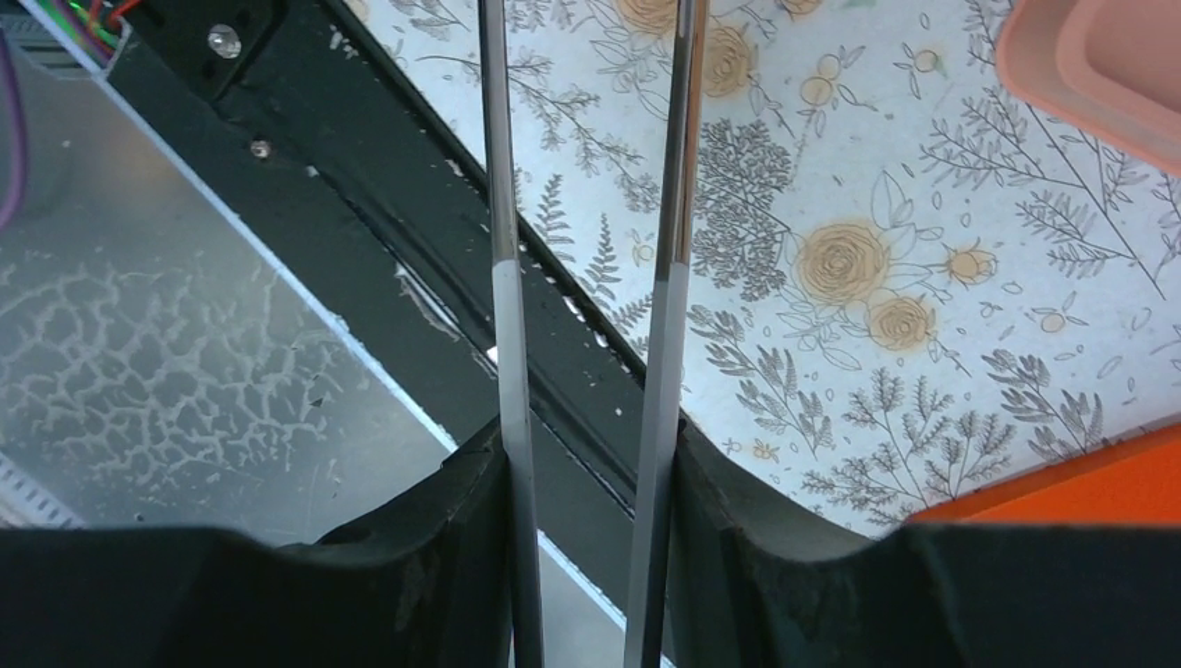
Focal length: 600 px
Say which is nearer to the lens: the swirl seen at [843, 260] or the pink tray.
pink tray

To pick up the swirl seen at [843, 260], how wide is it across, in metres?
0.039

